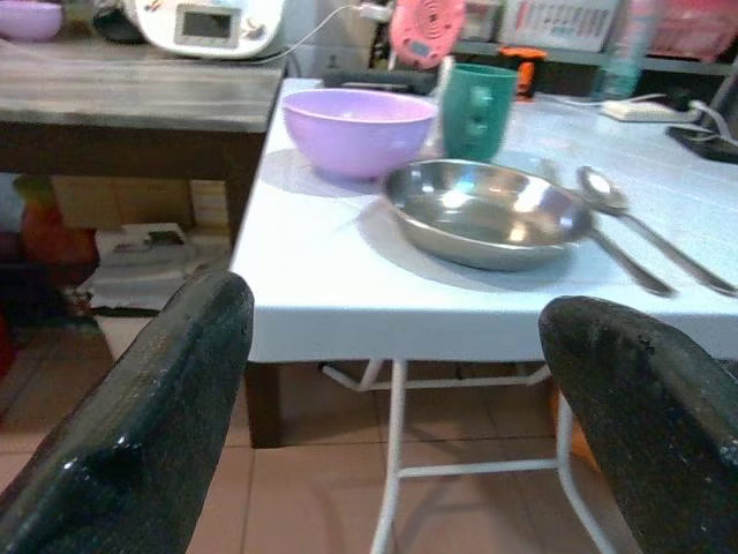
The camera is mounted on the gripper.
Seen from the camera, pixel 113,232 lies at a depth of 116.7 cm.
The camera sees pixel 467,129 at a depth of 46.0 cm.
Relative to the camera, pixel 173,458 sits at a depth of 6.4 cm.
Relative to the camera, pixel 353,252 sits at a depth of 32.8 cm.
The camera sees pixel 261,249 at a depth of 32.0 cm.
In camera coordinates, pixel 542,221 has a depth of 37.4 cm.
